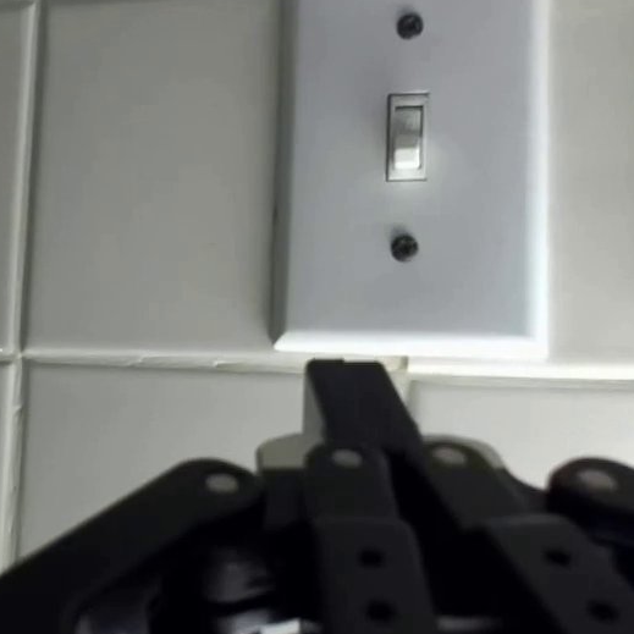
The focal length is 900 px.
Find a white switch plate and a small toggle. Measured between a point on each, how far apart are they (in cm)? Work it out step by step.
White switch plate: at (413, 304), depth ≈ 22.9 cm
Small toggle: at (408, 137), depth ≈ 23.4 cm
Gap in the image plane ≈ 4.4 cm
Depth gap = 23.4 - 22.9 = 0.5 cm
Straight-line distance = sqrt(gap in the image plane^2 + depth gap^2) = sqrt(4.4^2 + 0.5^2) = 4.4 cm
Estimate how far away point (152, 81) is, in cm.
26.1
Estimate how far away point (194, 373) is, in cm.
24.9
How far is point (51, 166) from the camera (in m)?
0.267
